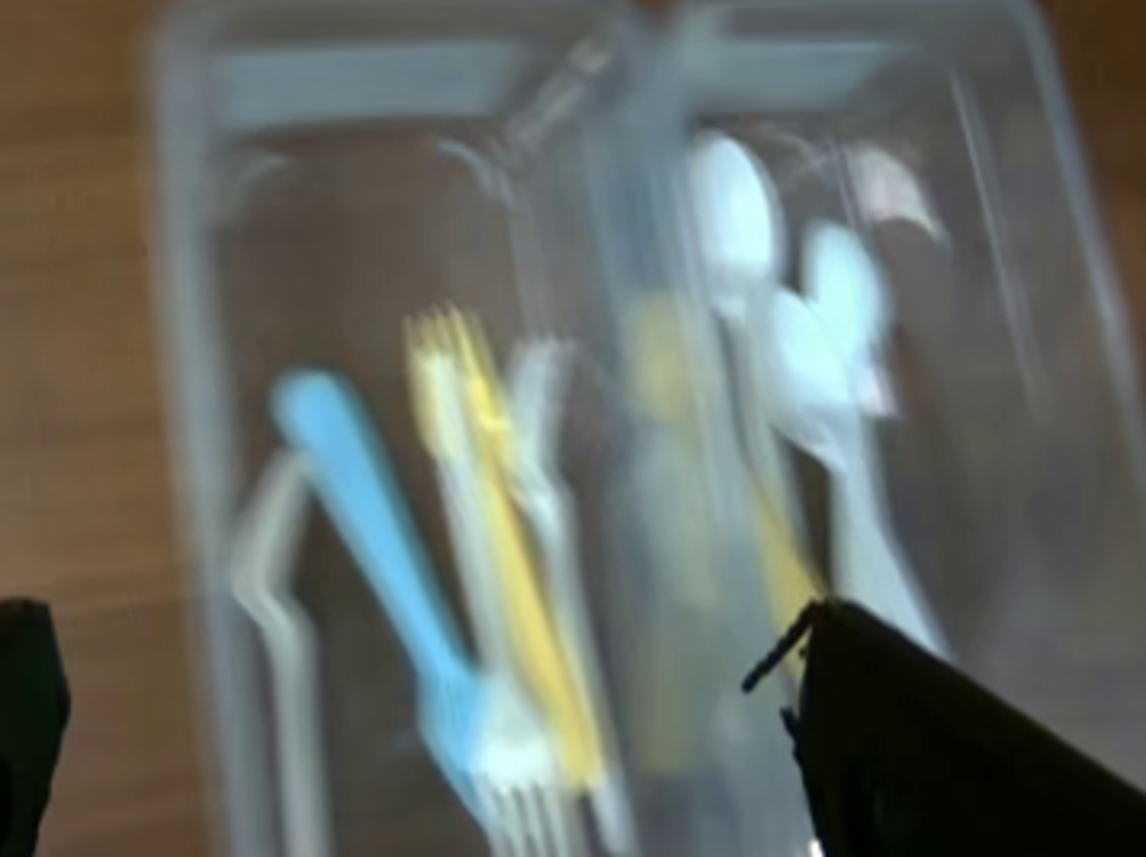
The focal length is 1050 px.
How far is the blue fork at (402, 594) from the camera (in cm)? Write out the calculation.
Real size ≈ 13.4 cm
Opposite edges: (299, 369), (473, 748)
Apparent size = √((473 - 299)² + (748 - 369)²) = 417 px
Distance = focal length · real size / apparent size = 1050 · 13.4 / 417 = 33.7 cm
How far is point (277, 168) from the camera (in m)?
0.356
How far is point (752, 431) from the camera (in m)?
0.370
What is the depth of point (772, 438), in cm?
37.0
